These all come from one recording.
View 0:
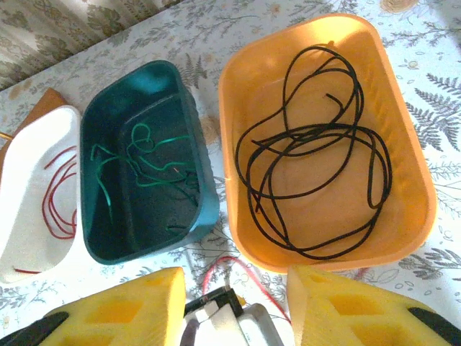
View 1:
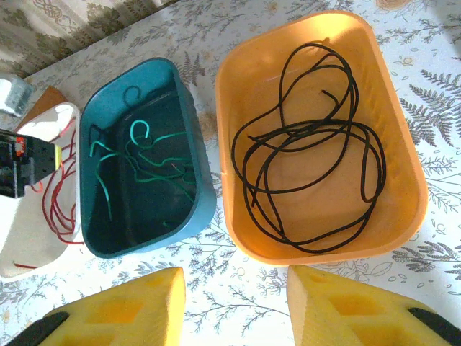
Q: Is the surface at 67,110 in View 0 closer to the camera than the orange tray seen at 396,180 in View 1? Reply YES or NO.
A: NO
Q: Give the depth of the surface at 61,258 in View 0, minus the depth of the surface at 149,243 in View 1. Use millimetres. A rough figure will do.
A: 130 mm
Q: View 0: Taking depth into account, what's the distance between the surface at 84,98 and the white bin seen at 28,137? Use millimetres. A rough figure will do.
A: approximately 118 mm
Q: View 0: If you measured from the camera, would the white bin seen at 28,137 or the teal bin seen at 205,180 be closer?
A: the teal bin
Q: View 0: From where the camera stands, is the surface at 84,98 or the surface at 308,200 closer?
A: the surface at 308,200
